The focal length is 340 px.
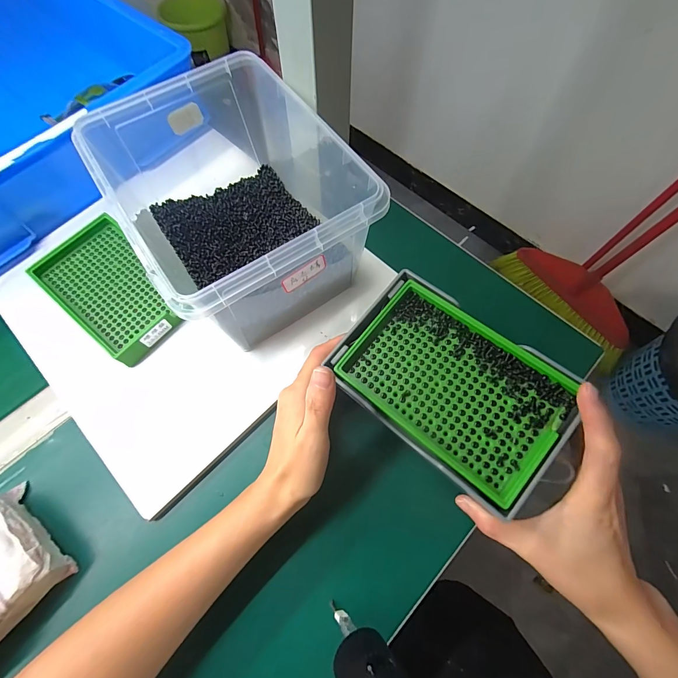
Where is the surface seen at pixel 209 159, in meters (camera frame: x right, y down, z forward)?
(-0.153, -0.211, 0.405)

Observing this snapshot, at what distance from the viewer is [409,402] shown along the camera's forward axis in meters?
0.241

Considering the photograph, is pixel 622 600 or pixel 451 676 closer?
pixel 622 600

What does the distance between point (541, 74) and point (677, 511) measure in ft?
3.605

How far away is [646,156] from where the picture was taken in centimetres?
72.7

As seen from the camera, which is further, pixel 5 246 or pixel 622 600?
pixel 5 246

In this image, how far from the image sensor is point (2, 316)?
12.64 inches

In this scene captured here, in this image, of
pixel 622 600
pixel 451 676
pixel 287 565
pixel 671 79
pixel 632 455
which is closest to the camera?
pixel 622 600

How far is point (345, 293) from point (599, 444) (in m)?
0.223

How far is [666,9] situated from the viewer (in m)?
0.608

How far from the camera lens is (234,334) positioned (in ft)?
0.884

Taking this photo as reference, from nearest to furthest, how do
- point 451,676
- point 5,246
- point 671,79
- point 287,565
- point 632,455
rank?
point 287,565 < point 451,676 < point 5,246 < point 671,79 < point 632,455

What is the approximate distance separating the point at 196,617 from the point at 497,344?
10.76 inches

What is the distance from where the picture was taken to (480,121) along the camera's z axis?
0.916 meters

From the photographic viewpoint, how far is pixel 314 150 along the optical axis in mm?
312

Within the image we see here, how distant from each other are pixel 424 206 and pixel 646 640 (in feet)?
3.925

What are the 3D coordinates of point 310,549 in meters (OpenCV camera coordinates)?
(-0.021, 0.159, 0.260)

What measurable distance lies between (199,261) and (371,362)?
0.620 ft

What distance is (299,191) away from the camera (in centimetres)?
35.2

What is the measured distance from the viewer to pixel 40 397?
304 mm

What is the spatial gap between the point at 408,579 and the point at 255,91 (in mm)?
413

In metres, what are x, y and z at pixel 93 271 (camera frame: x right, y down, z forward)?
(-0.234, -0.064, 0.328)
